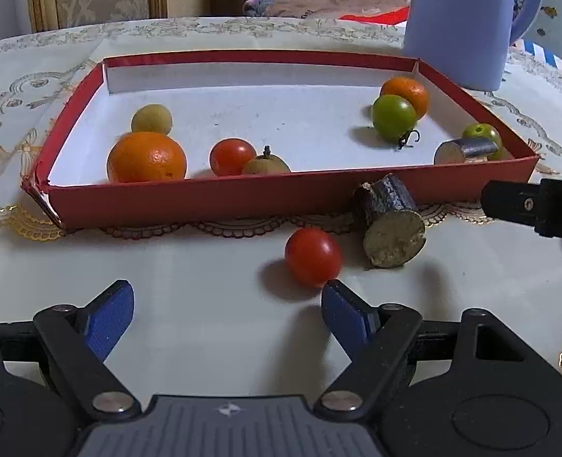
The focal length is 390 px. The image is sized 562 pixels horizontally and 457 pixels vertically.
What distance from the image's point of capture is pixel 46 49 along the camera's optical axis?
433mm

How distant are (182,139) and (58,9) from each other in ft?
2.525

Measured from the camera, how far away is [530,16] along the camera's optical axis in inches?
16.21

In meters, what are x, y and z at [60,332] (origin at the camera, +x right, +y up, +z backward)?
(-0.050, -0.025, -0.078)

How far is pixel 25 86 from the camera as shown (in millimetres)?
333

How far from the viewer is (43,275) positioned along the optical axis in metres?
0.163

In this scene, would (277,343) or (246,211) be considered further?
(246,211)

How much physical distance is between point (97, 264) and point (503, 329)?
0.171 metres

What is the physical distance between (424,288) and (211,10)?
1.263m

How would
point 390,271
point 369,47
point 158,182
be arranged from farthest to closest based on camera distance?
1. point 369,47
2. point 390,271
3. point 158,182

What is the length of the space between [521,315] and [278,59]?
0.289 metres

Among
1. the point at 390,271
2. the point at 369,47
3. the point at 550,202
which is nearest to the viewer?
the point at 550,202

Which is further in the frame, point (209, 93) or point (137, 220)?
point (209, 93)

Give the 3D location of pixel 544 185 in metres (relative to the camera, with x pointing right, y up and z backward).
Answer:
(0.115, 0.015, -0.140)

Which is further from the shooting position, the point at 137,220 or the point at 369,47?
the point at 369,47

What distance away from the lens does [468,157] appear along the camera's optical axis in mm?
225

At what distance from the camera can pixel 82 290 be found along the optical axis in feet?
0.528

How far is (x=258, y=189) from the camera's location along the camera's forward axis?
0.189 m

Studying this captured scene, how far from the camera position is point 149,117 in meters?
0.247

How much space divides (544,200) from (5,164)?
1.063 feet

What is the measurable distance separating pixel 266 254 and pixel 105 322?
99 millimetres

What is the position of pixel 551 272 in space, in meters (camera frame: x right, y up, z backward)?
(0.169, -0.031, -0.198)

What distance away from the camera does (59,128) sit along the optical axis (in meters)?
0.210
